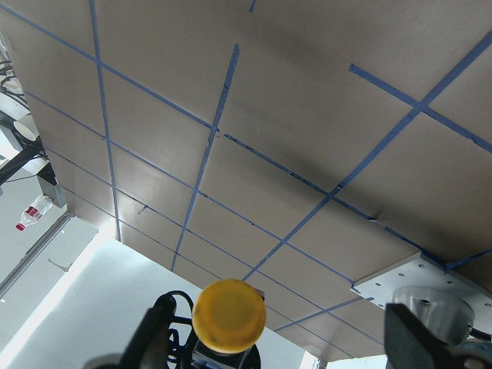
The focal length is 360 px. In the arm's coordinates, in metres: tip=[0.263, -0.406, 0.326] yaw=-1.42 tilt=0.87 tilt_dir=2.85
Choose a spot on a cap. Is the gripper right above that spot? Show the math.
Cap: at (229, 313)
Where the gripper would land: (412, 4)
Offset right in the picture: about -0.022 m
Offset up in the picture: about -0.016 m
Picture right, in the arm's axes = (cos(yaw), sin(yaw)) = (cos(-1.42), sin(-1.42)) = (0.150, -0.989)
Picture up, in the arm's axes = (-sin(yaw), cos(yaw)) = (0.989, 0.150)
Move = offset right * picture right + offset up * picture up = -0.022 * (0.150, -0.989) + (-0.016) * (0.989, 0.150) = (-0.019, 0.019) m
New position = tip + move = (0.263, -0.406) + (-0.019, 0.019) = (0.244, -0.387) m
Length of the move = sqrt((-0.019)^2 + 0.019^2) = 0.027 m
Lined up (within 0.02 m)? 0.027 >= 0.02, so no
